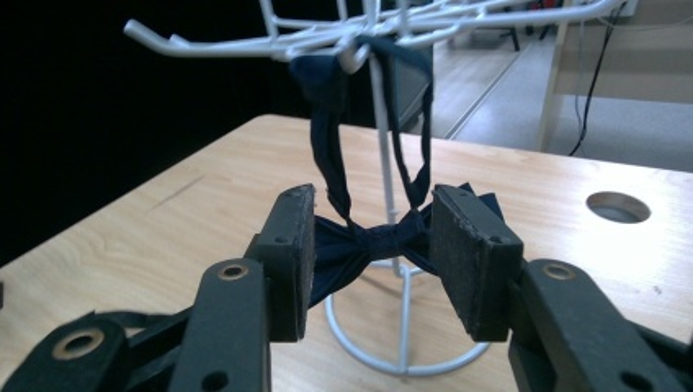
[request] How far is the surface at [659, 23] located from the surface at [664, 285]?
a: 46.4 centimeters
b: 75.1 centimeters
c: 121.5 centimeters
d: 28.7 centimeters
[reply] c
[request] how far away is the surface at [357, 115] from the camera in this shot
a: 105.4 centimeters
b: 150.0 centimeters
[reply] b
[request] What distance separates the surface at [536, 311] from the camera?
a: 10.5 centimeters
b: 6.2 centimeters
[reply] b
[request] Which of the two, the surface at [623, 188] or the surface at [659, 23], is further from the camera?
a: the surface at [659, 23]
b: the surface at [623, 188]
[reply] a
